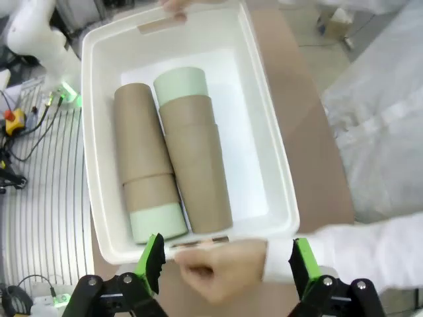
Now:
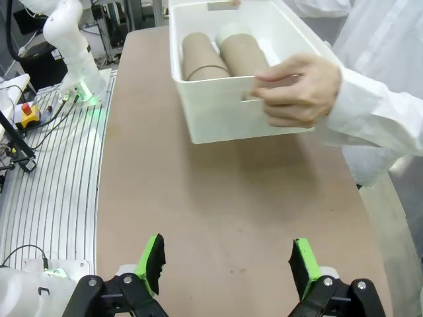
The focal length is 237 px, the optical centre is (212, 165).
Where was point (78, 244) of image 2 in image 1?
[80, 269]
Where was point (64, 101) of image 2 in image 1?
[47, 106]
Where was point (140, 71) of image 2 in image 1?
hidden
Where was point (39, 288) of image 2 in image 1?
out of view
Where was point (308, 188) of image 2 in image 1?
hidden
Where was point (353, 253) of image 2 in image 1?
hidden
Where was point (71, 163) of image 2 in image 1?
[62, 180]
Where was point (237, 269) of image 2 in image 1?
out of view
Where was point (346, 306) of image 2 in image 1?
on the gripper
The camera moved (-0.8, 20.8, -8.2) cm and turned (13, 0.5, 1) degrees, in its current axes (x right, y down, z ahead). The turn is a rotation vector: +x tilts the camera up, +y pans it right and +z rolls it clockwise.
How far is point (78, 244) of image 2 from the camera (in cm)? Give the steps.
In image 1: (80, 269)
Lens distortion: too large to triangulate
Depth ≈ 56.3 cm
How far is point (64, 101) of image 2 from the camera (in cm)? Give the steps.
In image 1: (47, 106)
Lens distortion: too large to triangulate
Depth ≈ 77.9 cm
